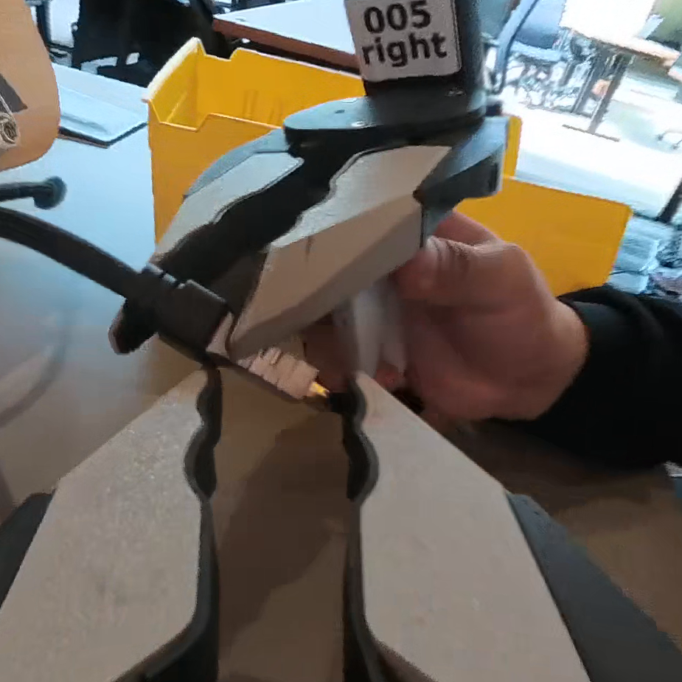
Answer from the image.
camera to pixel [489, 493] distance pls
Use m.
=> 0.094 m
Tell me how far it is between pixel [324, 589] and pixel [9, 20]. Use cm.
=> 31.7 cm
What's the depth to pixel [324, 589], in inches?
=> 8.3 in
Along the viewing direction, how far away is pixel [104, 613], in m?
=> 0.067 m
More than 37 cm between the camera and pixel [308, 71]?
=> yes
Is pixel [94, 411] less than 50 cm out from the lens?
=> yes
